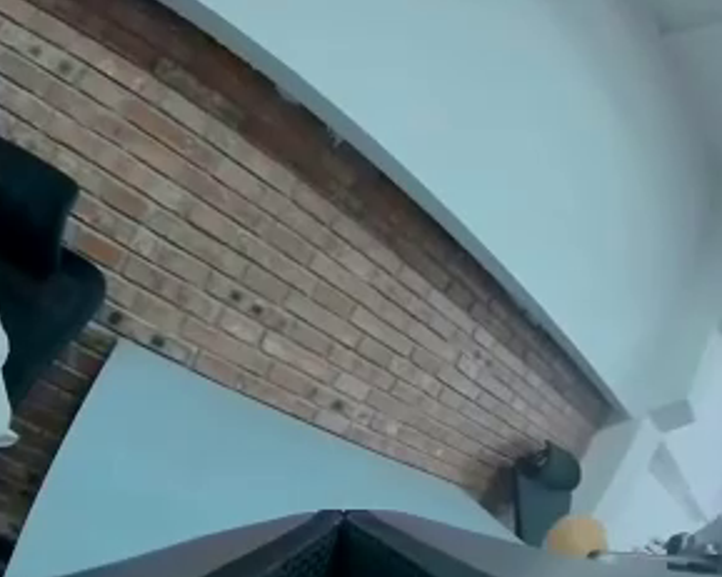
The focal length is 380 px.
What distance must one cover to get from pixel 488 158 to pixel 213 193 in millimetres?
715

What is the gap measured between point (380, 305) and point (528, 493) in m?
0.95

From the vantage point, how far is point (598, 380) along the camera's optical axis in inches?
57.24

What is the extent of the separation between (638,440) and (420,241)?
5.286 ft

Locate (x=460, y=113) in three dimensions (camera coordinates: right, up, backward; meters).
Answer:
(0.260, 0.456, -0.940)

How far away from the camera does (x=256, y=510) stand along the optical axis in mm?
437

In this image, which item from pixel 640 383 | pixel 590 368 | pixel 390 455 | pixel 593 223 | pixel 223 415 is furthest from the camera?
pixel 640 383

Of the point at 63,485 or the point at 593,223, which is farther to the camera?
the point at 593,223

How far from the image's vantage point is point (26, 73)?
585 millimetres

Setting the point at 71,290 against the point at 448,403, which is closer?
the point at 71,290

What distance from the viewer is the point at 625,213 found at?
1.36m

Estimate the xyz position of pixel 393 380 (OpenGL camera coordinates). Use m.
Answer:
(0.099, -0.275, -1.103)

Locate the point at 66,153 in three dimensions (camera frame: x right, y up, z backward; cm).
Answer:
(-61.4, 30.1, -65.4)

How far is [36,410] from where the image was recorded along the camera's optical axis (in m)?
0.66

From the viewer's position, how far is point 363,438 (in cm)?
107.9

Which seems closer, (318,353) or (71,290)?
(71,290)

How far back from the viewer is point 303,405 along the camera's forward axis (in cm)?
97.7

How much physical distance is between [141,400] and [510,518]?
1698 mm

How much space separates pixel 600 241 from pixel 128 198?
1.49 m

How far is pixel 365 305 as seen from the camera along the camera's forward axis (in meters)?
1.03

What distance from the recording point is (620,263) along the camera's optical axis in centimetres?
137.8

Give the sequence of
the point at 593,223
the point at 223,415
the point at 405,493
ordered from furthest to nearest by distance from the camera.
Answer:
the point at 593,223
the point at 405,493
the point at 223,415

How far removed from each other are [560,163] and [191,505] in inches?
51.86
